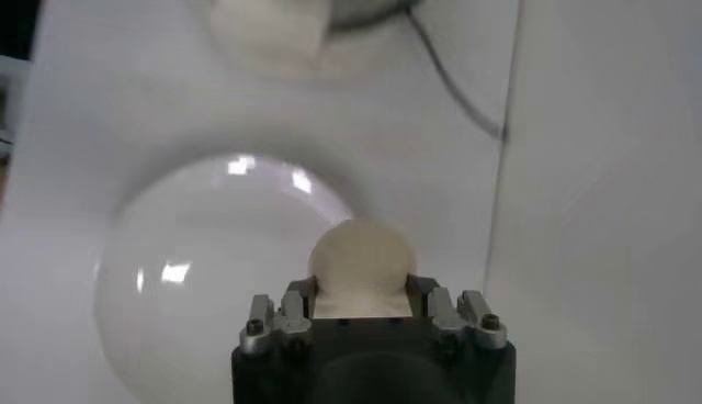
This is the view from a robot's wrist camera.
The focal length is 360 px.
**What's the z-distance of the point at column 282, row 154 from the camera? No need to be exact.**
~46cm.

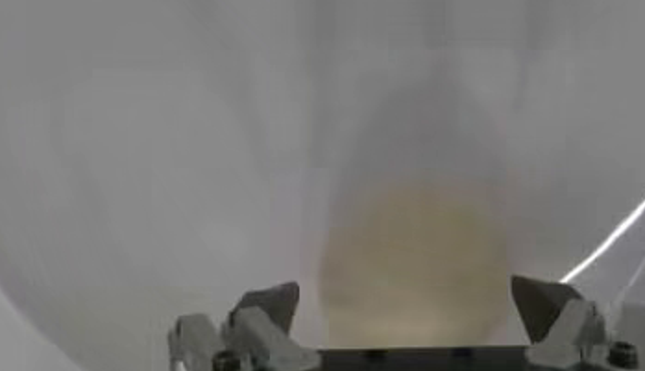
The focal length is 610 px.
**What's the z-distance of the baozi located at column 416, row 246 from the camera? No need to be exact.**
~27cm.

